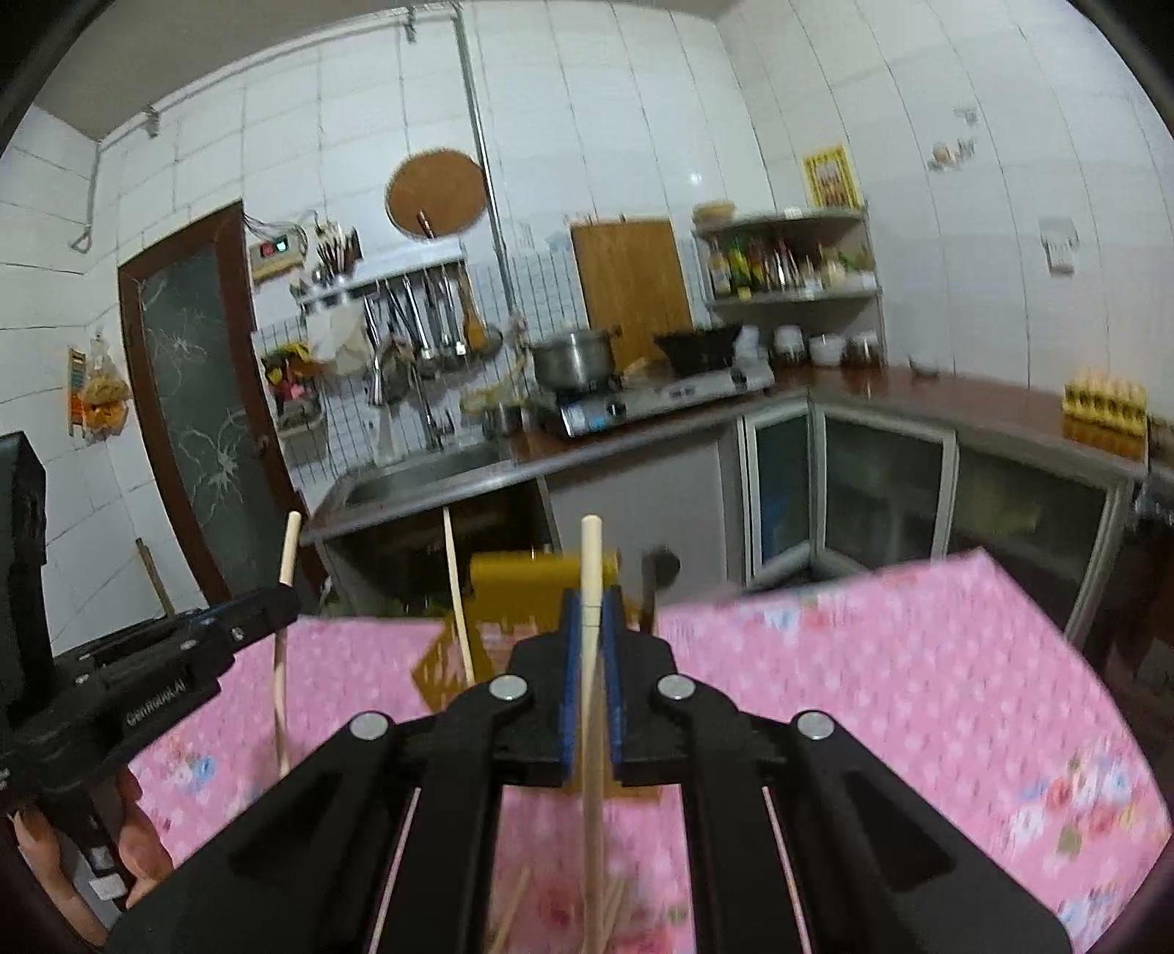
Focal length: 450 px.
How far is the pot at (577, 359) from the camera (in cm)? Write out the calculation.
Real span ~ 23.2 cm
Edge pixels: (534, 364), (613, 357)
Span in pixels = sqrt((613 - 534)**2 + (364 - 357)**2) = 79 px
Distance from the camera = focal length * real span / span in pixels = 450 * 23.2 / 79 = 132.2 cm
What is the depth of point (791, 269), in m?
1.466
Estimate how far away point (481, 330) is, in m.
1.402
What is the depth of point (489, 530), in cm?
116.7
